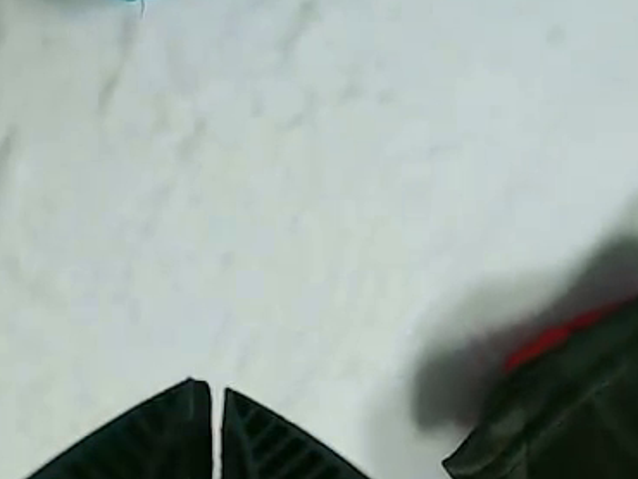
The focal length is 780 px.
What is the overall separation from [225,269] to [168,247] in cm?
2.2

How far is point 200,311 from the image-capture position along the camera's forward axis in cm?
26.7

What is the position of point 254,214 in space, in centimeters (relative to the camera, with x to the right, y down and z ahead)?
(-2.3, -0.9, 27.3)

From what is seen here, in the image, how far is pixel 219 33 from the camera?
0.268 m

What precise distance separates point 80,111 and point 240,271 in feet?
0.248

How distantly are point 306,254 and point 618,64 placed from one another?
14.9 cm

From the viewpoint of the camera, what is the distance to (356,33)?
285 mm

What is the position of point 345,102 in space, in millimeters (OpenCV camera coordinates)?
(9, -49, 284)

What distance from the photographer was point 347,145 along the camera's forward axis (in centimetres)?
28.5

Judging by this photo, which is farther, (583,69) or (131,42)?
(583,69)

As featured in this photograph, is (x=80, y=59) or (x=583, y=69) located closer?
(x=80, y=59)

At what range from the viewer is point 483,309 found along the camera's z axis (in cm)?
30.7

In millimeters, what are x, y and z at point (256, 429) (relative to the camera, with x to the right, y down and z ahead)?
(-10, 30, 121)

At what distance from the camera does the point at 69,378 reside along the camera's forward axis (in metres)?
0.252

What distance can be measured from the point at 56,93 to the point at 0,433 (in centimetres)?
11.2

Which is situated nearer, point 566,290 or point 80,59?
point 80,59

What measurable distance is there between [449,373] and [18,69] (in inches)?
7.42

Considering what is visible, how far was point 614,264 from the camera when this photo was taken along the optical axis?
0.327 metres

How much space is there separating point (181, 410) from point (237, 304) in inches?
5.79

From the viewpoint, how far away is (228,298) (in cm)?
27.0

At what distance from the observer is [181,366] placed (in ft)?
0.869
